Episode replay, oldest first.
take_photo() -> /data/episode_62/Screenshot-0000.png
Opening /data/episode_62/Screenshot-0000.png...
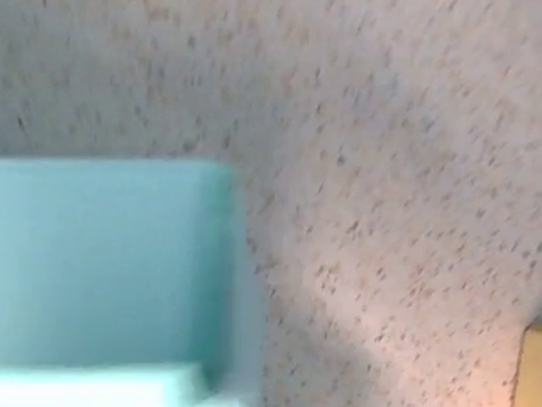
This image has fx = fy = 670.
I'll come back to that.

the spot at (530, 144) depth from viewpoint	30.7 centimetres.
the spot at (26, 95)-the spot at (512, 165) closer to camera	The spot at (26, 95).
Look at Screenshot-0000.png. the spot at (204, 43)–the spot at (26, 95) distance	6.7 centimetres.
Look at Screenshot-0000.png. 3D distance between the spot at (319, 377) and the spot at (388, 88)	12.5 centimetres.
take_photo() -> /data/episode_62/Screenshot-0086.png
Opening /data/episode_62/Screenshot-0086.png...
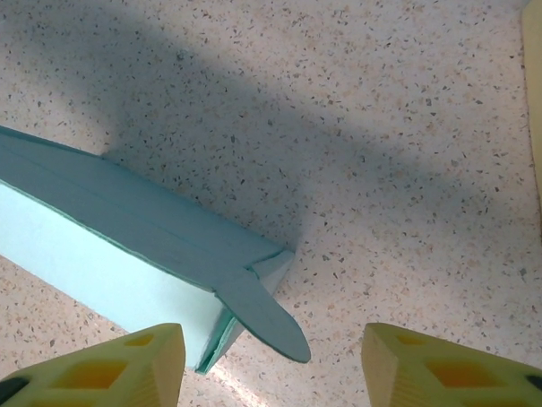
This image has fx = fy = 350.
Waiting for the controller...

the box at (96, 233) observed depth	12.0 centimetres.
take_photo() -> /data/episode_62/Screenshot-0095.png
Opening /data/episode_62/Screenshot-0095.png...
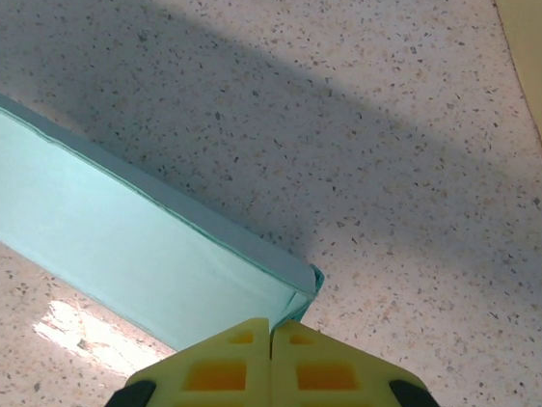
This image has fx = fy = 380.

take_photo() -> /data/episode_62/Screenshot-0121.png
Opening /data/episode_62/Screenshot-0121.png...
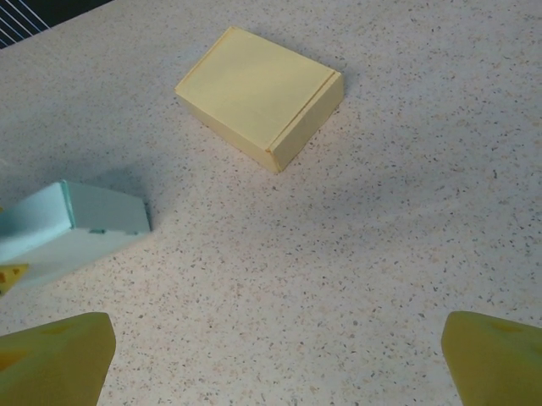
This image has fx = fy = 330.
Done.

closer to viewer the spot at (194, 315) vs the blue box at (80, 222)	The blue box at (80, 222).
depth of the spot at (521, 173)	26.7 centimetres.
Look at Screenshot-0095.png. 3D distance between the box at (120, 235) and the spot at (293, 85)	14.5 centimetres.
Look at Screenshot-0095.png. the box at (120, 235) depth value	12.8 centimetres.
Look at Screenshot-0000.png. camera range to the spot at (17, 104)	24.3 centimetres.
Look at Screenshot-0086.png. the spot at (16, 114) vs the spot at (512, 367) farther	The spot at (16, 114).
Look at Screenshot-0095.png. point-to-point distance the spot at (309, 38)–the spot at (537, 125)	14.1 centimetres.
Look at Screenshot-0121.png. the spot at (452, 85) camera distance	31.3 centimetres.
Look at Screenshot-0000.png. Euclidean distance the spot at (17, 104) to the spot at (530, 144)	21.9 centimetres.
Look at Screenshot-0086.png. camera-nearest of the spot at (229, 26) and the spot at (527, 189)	The spot at (527, 189).
